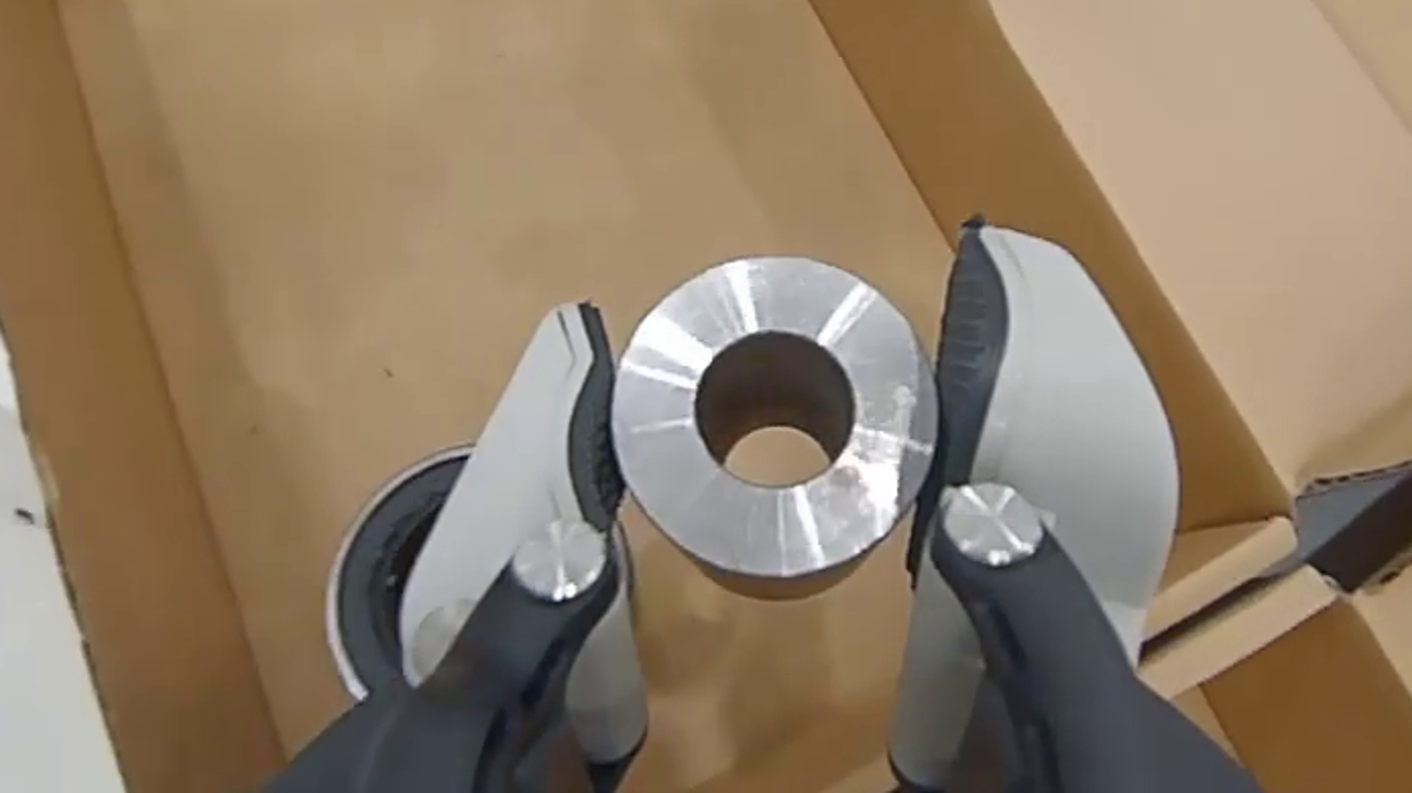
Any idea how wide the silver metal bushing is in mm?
38 mm
